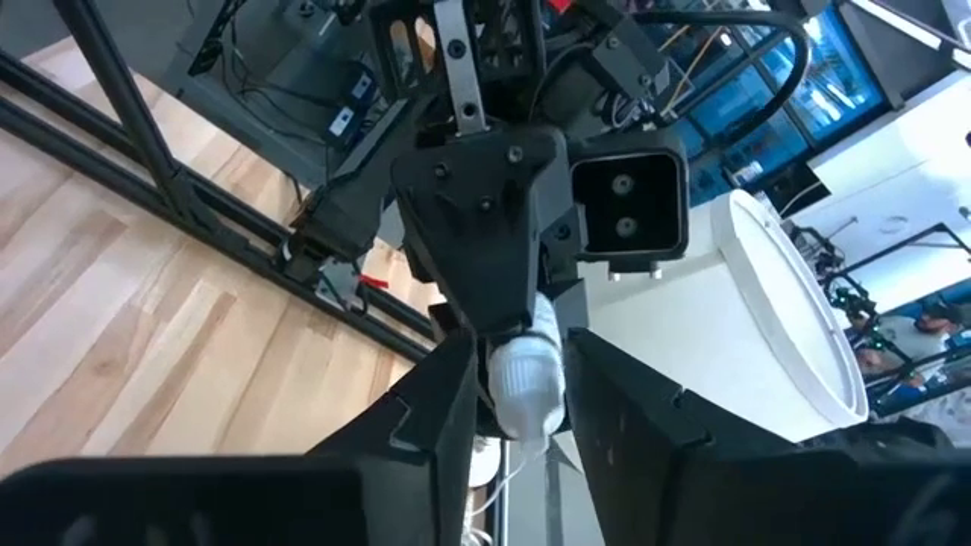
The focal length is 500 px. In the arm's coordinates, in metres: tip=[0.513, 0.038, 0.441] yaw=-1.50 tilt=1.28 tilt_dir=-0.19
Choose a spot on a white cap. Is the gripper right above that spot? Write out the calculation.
White cap: pixel (527, 381)
Spot straight below the gripper: (523, 359)
Offset right in the picture ≈ 0.003 m
Offset up in the picture ≈ -0.005 m
Picture right, in the arm's axes = (cos(yaw), sin(yaw)) = (cos(-1.50), sin(-1.50)) = (0.071, -0.997)
Picture up, in the arm's axes = (-sin(yaw), cos(yaw)) = (0.997, 0.071)
Move = offset right × picture right + offset up × picture up = 0.003 × (0.071, -0.997) + (-0.005) × (0.997, 0.071) = (-0.005, -0.003) m
New position = tip + move = (0.513, 0.038) + (-0.005, -0.003) = (0.508, 0.035) m
Distance to move = √((-0.005)² + (-0.003)²) = 0.006 m
Lined up (within 0.02 m)? 0.006 < 0.02, so yes
